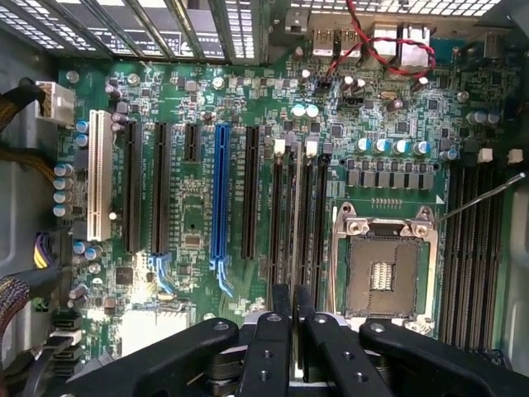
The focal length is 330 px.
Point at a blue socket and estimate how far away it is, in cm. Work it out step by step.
Pixel: (221, 190)
Edges: (218, 261), (222, 123)
Apparent span = √((222 − 218)² + (261 − 123)²) = 138 px
Real span ≈ 9.1 cm
Depth = focal length × real span ÷ apparent span = 330 × 9.1 ÷ 138 = 21.8 cm
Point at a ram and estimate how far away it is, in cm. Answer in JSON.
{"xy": [295, 217], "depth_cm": 22.4}
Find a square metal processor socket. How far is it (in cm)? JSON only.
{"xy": [384, 265], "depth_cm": 22.9}
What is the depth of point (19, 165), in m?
0.20
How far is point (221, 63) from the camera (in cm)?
22.2
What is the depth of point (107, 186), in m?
0.22
